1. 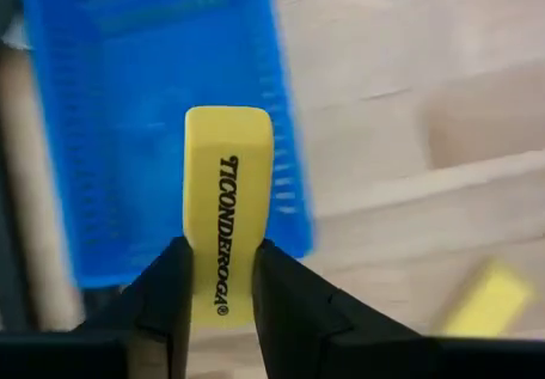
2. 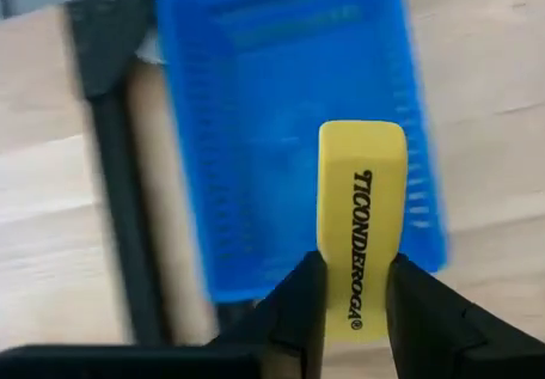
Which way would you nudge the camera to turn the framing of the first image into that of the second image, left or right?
left
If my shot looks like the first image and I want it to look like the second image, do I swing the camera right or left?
left
